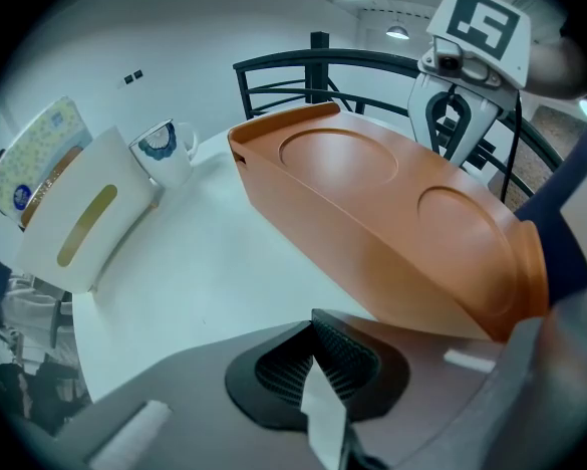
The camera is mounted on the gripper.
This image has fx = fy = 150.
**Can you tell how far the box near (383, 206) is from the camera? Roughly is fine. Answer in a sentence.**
Judging by eye, the box near (383, 206) is 71 mm from the camera.

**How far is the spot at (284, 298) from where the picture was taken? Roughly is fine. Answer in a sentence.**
From where the picture was taken, the spot at (284, 298) is about 115 mm away.

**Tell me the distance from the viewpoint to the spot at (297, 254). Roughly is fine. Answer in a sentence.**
The camera is separated from the spot at (297, 254) by 135 mm.

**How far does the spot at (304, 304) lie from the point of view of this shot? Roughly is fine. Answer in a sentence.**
The spot at (304, 304) appears at a camera distance of 111 mm.

